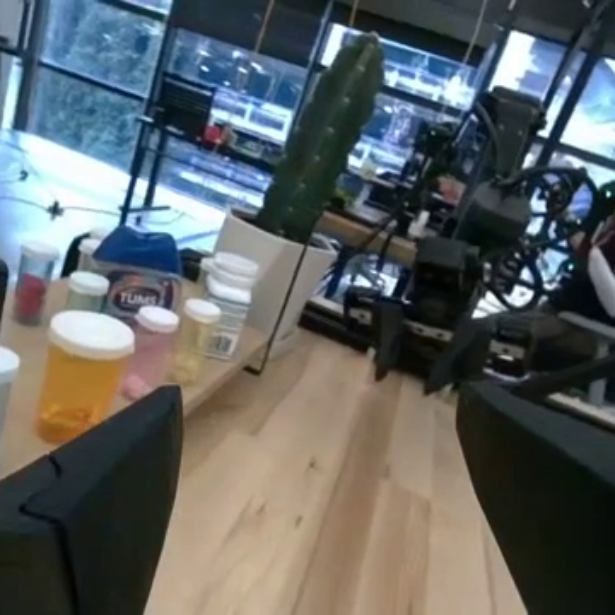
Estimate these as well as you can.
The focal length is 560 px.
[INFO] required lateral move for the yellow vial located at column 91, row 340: left
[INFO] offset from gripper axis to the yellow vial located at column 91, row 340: left by 10.6 cm, then down by 5.9 cm
